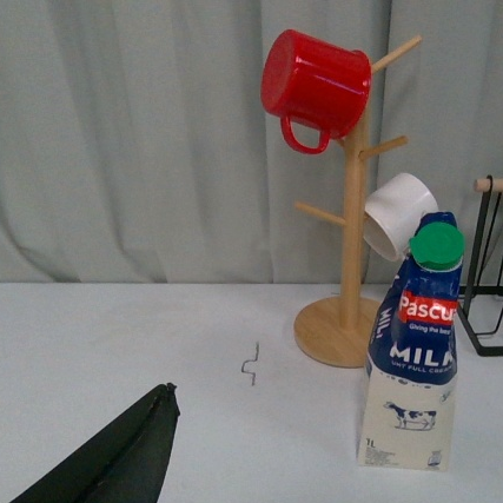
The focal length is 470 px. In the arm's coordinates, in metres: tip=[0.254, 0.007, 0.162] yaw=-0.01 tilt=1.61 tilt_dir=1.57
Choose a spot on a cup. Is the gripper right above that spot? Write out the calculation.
Cup: pixel (315, 81)
Going straight down, the gripper lands: below the image
Gap right in the image ≈ -0.012 m
Gap up in the image ≈ 0.314 m
Image right, in the arm's axes = (cos(yaw), sin(yaw)) = (cos(-0.01), sin(-0.01)) = (1.000, -0.010)
Image up, in the arm's axes = (-sin(yaw), cos(yaw)) = (0.010, 1.000)
Move = gap right × image right + gap up × image up = -0.012 × (1.000, -0.010) + 0.314 × (0.010, 1.000) = (-0.009, 0.314) m
New position = tip + move = (0.254, 0.007) + (-0.009, 0.314) = (0.245, 0.321) m
Distance to move = √((-0.009)² + 0.314²) = 0.314 m
Lined up (within 0.02 m)? 0.314 ≥ 0.02, so no
